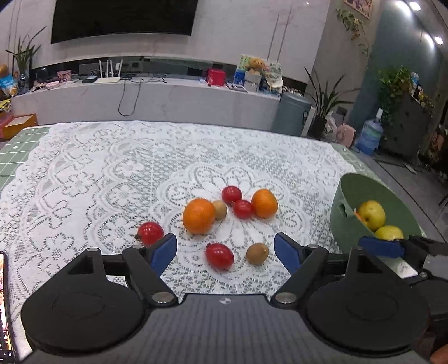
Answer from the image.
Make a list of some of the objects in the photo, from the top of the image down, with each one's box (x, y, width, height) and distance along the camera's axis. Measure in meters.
- white router: [94, 59, 28, 24]; 1.254 m
- green potted plant: [305, 67, 55, 72]; 1.741 m
- red box: [207, 69, 19, 17]; 1.483 m
- gray trash can: [271, 92, 40, 44]; 1.430 m
- blue water jug: [355, 108, 28, 47]; 1.959 m
- green bowl: [330, 173, 91, 80]; 0.347 m
- red cherry tomato: [221, 186, 21, 18]; 0.316 m
- orange fruit: [251, 189, 27, 30]; 0.298 m
- orange fruit: [182, 198, 33, 36]; 0.247 m
- red cherry tomato: [232, 200, 22, 19]; 0.299 m
- small brown fruit: [212, 200, 15, 20]; 0.288 m
- yellow pear: [356, 200, 30, 32]; 0.305 m
- red cherry tomato: [135, 222, 29, 24]; 0.228 m
- yellow pear: [375, 225, 29, 16]; 0.264 m
- red cherry tomato: [205, 243, 29, 26]; 0.225 m
- small brown fruit: [246, 243, 23, 22]; 0.238 m

